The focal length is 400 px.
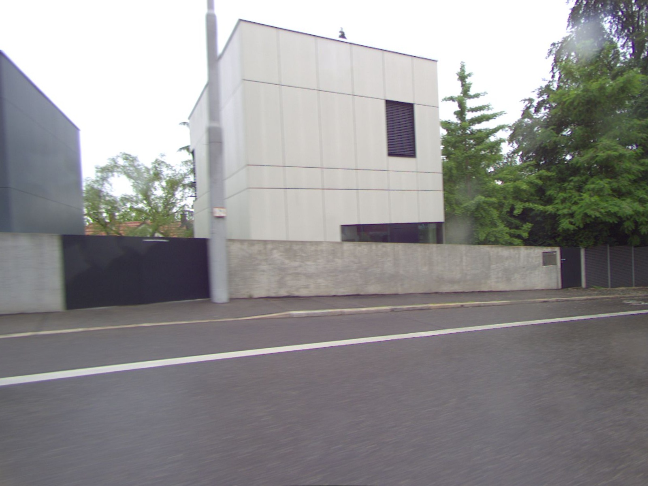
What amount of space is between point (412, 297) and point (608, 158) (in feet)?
31.6

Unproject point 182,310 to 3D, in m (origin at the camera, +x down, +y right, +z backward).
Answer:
(1.24, -2.70, -7.68)

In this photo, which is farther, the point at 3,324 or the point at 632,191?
the point at 632,191

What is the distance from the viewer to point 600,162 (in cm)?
1542

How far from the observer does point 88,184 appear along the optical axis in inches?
940

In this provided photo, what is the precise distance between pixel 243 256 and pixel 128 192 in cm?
2522

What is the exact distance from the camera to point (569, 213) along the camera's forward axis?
51.9 ft

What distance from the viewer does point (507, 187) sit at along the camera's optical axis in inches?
616

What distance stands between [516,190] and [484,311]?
956cm

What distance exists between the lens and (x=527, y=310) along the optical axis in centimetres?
926

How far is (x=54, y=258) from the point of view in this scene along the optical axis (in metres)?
7.48

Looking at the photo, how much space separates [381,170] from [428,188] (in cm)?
204

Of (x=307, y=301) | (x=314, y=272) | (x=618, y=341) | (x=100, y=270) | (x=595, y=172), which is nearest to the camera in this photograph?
(x=618, y=341)

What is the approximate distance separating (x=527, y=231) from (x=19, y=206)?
59.1 ft

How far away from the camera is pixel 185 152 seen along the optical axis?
85.4 feet

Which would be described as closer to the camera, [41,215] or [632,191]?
[41,215]

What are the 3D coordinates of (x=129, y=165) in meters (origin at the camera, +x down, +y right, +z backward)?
(-5.09, -13.35, -27.78)

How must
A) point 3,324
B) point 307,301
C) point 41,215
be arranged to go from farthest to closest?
point 41,215 → point 307,301 → point 3,324

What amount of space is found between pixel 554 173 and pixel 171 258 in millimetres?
15109

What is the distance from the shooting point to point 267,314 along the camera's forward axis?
771 cm

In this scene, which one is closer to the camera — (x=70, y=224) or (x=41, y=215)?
(x=41, y=215)

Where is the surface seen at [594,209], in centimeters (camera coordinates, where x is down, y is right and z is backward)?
(-117, 979, -1419)

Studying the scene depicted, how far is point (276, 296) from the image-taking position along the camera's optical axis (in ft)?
31.3
